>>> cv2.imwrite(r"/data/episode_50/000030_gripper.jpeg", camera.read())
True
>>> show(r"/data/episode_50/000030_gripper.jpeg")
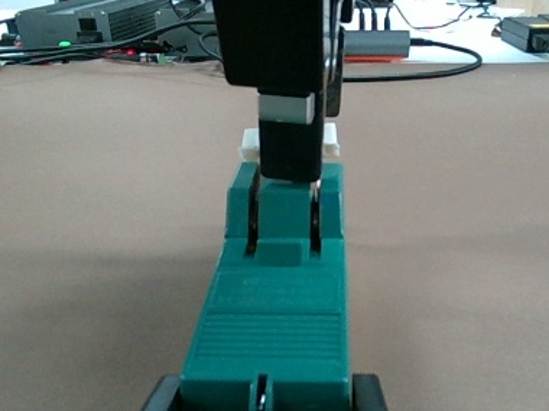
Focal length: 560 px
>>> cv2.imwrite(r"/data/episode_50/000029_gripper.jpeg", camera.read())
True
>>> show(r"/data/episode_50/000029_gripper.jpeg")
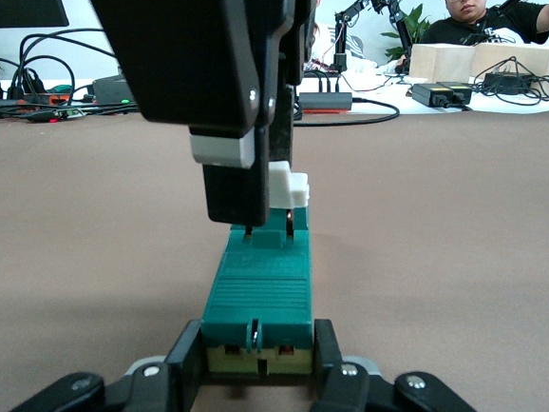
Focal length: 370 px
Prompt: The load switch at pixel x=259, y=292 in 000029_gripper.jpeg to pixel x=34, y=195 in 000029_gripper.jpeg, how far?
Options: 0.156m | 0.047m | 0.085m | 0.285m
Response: 0.285m

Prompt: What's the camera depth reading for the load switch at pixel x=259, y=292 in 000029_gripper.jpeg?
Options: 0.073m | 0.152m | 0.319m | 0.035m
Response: 0.152m

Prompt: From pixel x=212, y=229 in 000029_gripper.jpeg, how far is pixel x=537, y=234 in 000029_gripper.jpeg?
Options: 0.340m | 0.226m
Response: 0.226m

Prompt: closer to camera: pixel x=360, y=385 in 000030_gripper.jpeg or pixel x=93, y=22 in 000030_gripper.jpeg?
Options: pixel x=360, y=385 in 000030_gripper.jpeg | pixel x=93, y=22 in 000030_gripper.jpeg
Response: pixel x=360, y=385 in 000030_gripper.jpeg

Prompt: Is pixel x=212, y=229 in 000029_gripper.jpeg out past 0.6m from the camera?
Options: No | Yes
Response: No

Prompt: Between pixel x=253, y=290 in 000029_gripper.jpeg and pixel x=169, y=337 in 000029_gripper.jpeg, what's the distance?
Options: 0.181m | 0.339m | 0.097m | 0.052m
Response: 0.052m

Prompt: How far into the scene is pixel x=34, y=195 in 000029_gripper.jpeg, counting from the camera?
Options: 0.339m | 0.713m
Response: 0.339m

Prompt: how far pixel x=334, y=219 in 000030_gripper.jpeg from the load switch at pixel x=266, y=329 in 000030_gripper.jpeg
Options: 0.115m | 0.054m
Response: 0.054m

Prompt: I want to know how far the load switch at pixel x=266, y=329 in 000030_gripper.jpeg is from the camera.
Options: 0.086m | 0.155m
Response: 0.155m

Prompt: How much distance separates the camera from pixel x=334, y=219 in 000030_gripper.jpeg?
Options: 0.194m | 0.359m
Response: 0.194m

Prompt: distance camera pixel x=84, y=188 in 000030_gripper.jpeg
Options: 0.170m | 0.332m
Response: 0.332m

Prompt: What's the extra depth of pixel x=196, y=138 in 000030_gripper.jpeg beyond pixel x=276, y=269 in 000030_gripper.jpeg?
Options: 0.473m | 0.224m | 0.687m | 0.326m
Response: 0.224m

